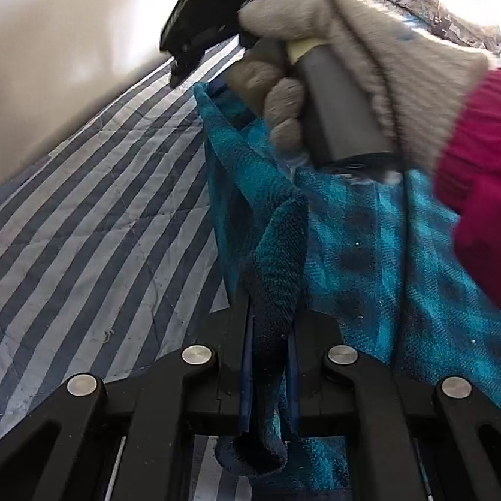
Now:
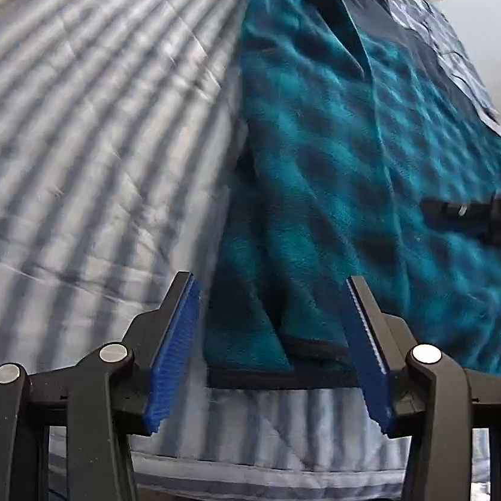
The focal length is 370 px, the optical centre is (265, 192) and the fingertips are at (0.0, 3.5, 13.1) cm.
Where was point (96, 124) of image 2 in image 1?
[142, 265]
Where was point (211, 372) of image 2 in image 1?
[256, 494]
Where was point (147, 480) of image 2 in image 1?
out of view
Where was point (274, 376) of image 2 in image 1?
[320, 495]
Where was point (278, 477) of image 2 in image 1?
out of view
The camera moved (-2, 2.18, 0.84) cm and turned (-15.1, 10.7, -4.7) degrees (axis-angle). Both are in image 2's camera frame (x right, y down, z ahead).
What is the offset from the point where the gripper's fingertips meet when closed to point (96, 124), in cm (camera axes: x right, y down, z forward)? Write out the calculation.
In image 1: (142, 265)
Lens distortion: too large to triangulate
Estimated depth ~ 20.4 cm
Right of the camera ~ -10.2 cm
Down from the camera ~ -4.1 cm
Offset = (right, down, depth) - fingertips = (-10.2, -4.1, 20.4) - (0.0, 3.5, 13.1) = (-10.2, -7.6, 7.3) cm
If I closed now, would that point be between the fingertips? no
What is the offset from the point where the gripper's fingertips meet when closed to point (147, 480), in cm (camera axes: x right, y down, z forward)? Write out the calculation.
In image 1: out of view, so can't triangulate
Estimated depth ~ 12.5 cm
Right of the camera ~ -5.4 cm
Down from the camera ~ 13.3 cm
Offset = (right, down, depth) - fingertips = (-5.4, 13.3, 12.5) - (0.0, 3.5, 13.1) = (-5.4, 9.8, -0.6) cm
If I closed now, would that point be between the fingertips? no
